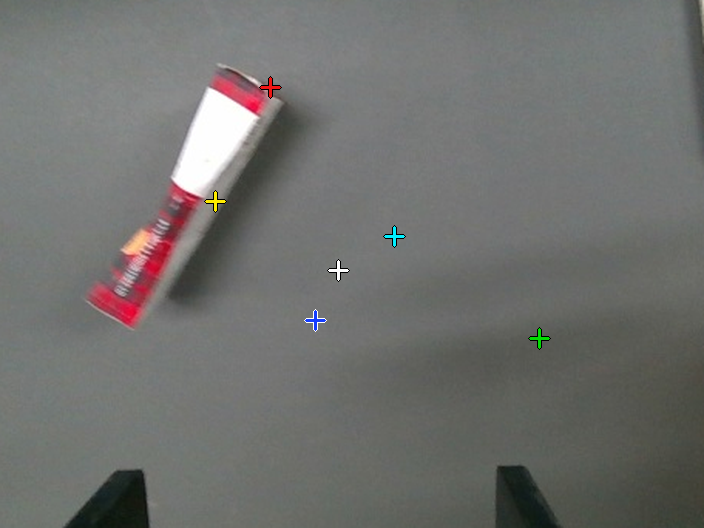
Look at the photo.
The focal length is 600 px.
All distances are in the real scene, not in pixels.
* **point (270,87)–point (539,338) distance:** 34.3 centimetres
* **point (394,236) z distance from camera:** 55.7 centimetres
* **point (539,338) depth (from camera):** 57.5 centimetres
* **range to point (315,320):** 57.3 centimetres
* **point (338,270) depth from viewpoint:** 56.3 centimetres
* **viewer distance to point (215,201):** 52.5 centimetres
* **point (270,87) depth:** 53.3 centimetres
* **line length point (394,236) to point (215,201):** 16.4 centimetres
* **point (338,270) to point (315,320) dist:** 5.3 centimetres
